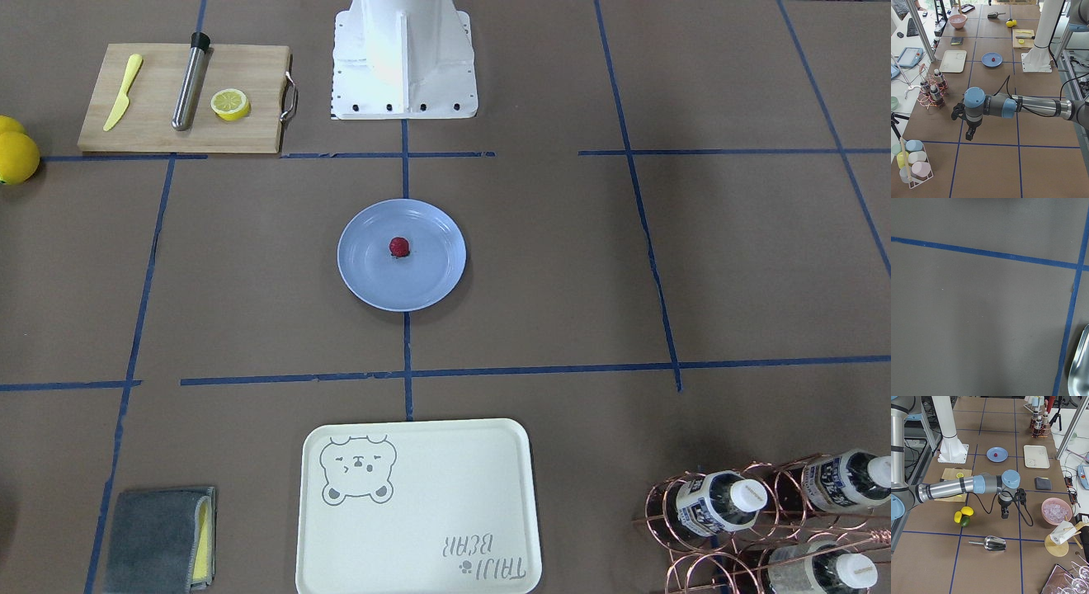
The surface at (x=992, y=347) lies at roughly 36 centimetres from the camera.
In this image, the depth of the surface at (x=979, y=247) is roughly 35 centimetres.
As far as I can tell, the surface at (x=897, y=361) is 39 centimetres from the camera.
Measured point to point, the surface at (x=979, y=247) and the surface at (x=992, y=347) are 19 centimetres apart.
